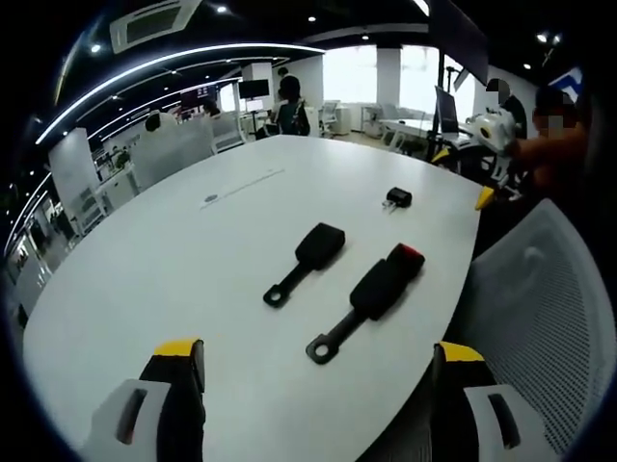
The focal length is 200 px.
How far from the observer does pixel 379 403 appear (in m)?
0.16

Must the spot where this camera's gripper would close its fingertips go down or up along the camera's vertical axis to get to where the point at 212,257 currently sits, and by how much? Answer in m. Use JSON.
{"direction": "up", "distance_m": 0.039}

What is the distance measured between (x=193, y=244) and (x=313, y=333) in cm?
30.5

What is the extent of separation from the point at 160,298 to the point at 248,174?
488mm

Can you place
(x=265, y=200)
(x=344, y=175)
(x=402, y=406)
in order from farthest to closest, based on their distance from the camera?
(x=344, y=175)
(x=265, y=200)
(x=402, y=406)

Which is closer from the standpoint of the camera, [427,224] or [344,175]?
[427,224]

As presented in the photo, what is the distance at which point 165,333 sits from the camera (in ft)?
0.71

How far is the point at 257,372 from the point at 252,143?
3.710ft

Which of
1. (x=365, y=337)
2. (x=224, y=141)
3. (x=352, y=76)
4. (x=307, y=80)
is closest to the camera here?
(x=365, y=337)

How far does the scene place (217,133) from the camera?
6.843 ft

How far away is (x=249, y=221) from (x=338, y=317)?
0.28 metres

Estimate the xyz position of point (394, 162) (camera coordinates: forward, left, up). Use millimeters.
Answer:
(672, -281, 312)

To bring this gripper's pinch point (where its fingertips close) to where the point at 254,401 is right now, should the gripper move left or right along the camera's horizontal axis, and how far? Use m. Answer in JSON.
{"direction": "left", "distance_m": 0.073}

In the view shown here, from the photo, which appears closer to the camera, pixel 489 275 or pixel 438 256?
pixel 489 275

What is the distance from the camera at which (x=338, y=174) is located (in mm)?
572

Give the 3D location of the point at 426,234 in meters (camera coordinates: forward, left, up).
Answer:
(0.357, -0.209, 0.024)

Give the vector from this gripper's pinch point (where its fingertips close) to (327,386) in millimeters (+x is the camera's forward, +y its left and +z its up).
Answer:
(64, -6, -89)

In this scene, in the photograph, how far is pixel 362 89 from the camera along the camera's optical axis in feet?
11.45

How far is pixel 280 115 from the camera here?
2440 mm

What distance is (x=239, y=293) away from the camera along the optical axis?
27.6 cm

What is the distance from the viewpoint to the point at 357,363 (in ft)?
0.65

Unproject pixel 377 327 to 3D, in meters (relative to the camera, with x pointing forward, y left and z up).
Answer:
(0.230, -0.072, -0.100)

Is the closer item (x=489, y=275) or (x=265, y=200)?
(x=489, y=275)

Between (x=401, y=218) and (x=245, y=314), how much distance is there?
34.4 cm

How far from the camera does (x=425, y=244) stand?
0.34m

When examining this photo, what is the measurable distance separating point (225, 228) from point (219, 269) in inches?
4.65

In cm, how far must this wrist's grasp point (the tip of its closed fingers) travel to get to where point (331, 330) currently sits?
12.1
